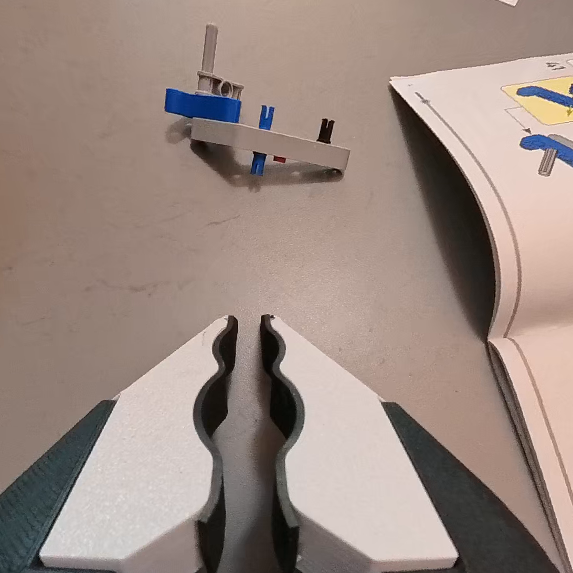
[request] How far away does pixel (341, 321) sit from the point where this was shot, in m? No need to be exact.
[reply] It's roughly 0.16 meters from the lens.
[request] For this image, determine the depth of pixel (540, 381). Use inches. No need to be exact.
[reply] Roughly 6 inches from the viewpoint.
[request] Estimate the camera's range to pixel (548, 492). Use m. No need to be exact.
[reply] Around 0.13 meters.
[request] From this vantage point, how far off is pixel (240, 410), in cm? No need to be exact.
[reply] I'd estimate 14 centimeters.
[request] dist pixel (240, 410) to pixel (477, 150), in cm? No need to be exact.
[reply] Straight line: 13 centimeters.
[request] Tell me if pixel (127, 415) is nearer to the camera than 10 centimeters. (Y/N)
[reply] Y
